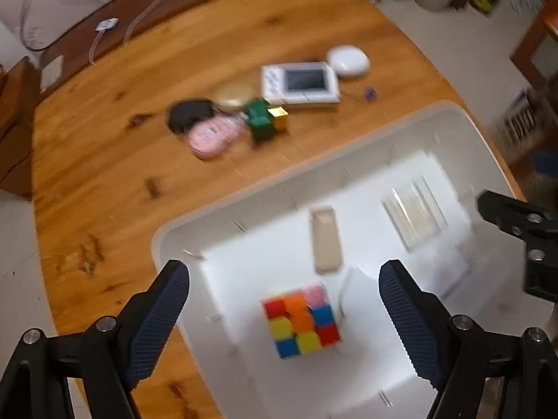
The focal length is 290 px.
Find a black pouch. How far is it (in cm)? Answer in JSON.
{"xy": [189, 113], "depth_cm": 32.1}
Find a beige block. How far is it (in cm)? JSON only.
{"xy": [324, 240], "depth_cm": 24.7}
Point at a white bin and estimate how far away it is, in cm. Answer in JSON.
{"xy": [233, 221], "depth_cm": 25.6}
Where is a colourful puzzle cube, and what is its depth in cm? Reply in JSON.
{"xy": [302, 319], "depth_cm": 21.5}
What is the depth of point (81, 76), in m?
0.404
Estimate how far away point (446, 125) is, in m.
0.252
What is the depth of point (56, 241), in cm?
30.9
